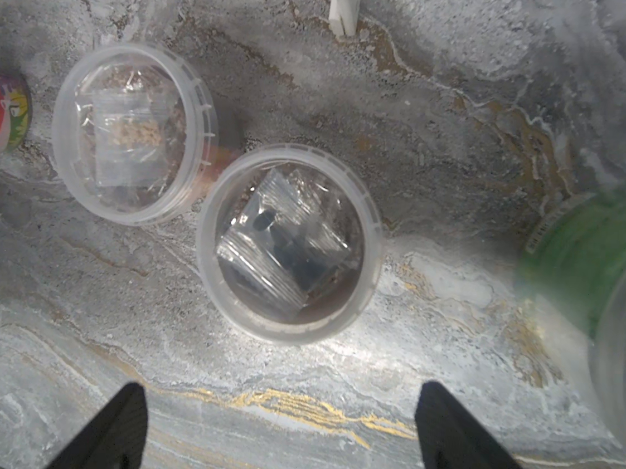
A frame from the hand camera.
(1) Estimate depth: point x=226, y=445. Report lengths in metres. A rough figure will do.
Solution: 0.23 metres
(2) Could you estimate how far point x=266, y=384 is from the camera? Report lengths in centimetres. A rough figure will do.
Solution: 22 centimetres
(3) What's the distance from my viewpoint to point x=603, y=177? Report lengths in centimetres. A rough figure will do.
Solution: 17 centimetres
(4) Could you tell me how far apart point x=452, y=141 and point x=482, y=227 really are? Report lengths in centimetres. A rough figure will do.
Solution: 4 centimetres
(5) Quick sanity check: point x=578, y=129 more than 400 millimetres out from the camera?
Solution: no
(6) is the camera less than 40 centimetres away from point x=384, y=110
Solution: yes
